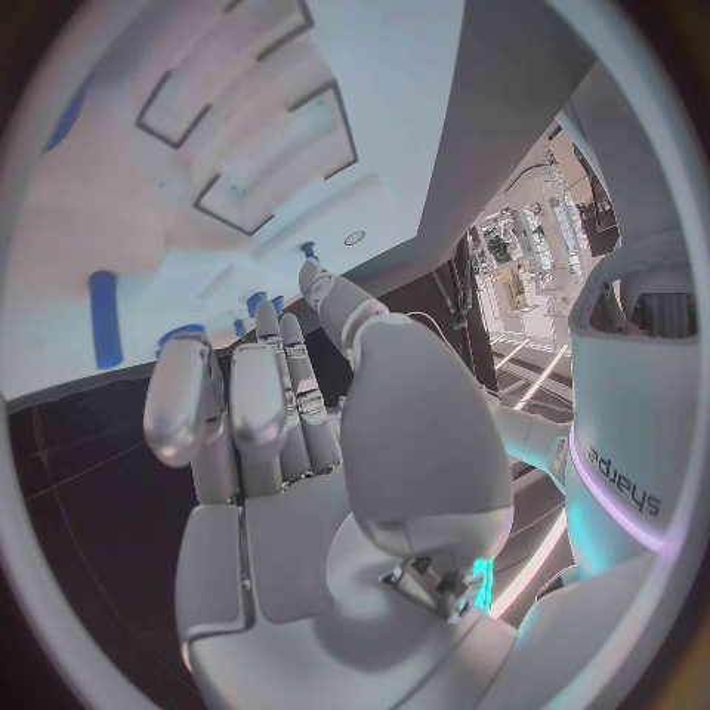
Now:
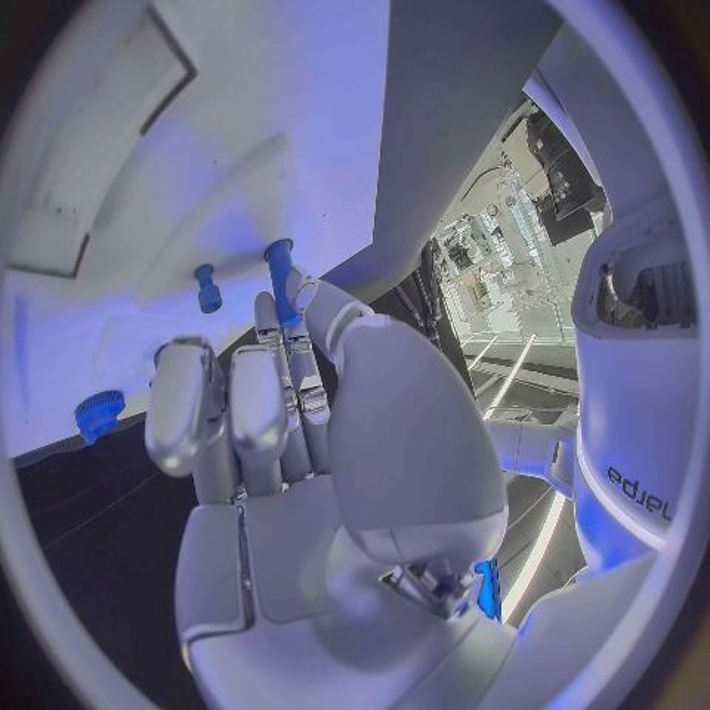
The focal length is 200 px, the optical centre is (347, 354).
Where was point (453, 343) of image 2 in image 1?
[482, 337]
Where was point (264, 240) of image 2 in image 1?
[346, 229]
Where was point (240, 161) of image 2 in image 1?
[347, 185]
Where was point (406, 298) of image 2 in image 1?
[439, 283]
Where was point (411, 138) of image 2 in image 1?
[453, 169]
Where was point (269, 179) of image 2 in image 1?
[360, 194]
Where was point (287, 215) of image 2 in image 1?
[364, 215]
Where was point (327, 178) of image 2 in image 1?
[393, 194]
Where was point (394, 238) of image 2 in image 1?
[434, 232]
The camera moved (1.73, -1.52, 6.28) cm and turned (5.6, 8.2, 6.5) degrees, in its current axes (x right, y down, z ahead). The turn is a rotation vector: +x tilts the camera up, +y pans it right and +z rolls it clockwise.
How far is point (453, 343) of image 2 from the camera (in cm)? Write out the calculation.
Match in image 1: (482, 337)
Lens distortion: too large to triangulate
Depth by eye ≈ 118.2 cm
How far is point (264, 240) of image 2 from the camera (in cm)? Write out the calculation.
Match in image 1: (346, 229)
Lens distortion: too large to triangulate
Depth by eye ≈ 11.3 cm
